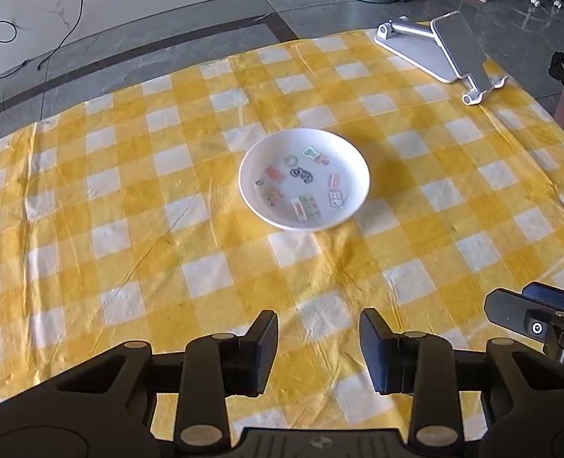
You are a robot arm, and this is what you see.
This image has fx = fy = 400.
camera-nearest of the surface at (247,13) and the yellow checked tablecloth located at (103,209) - the yellow checked tablecloth located at (103,209)
distance to the surface at (530,30) minus distance to the surface at (440,331) - 0.969 meters
the yellow checked tablecloth located at (103,209) to the white shallow bowl located at (303,177) dist - 0.159 meters
Distance (the surface at (411,203), the surface at (247,13)) - 1.139 meters
the surface at (513,349)/the white shallow bowl located at (303,177) farther from lens - the white shallow bowl located at (303,177)
